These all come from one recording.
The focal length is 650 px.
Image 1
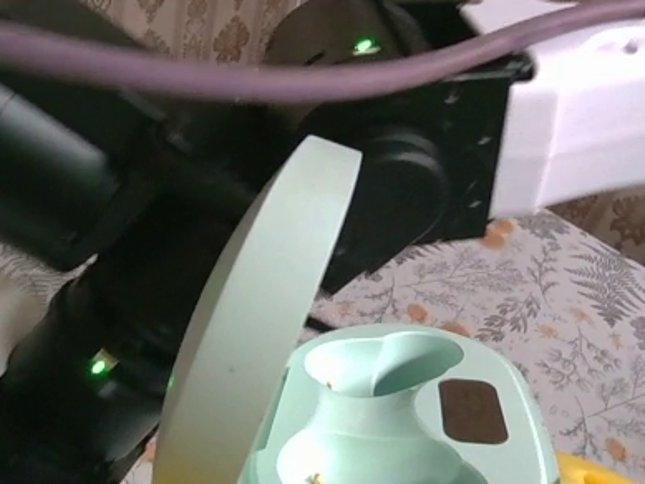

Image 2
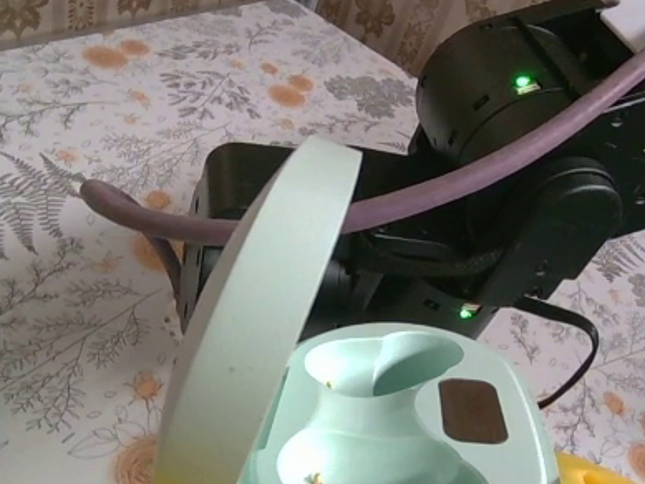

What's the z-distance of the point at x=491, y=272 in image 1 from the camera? Approximately 0.658 meters.
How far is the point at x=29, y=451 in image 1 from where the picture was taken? The point at x=29, y=451 in image 1 sits about 0.223 meters away.
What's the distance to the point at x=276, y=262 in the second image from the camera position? 0.061 meters from the camera.
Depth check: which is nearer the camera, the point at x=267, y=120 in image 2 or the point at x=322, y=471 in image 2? The point at x=322, y=471 in image 2 is closer to the camera.
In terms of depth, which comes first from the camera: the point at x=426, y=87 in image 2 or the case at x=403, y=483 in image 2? The case at x=403, y=483 in image 2 is closer.
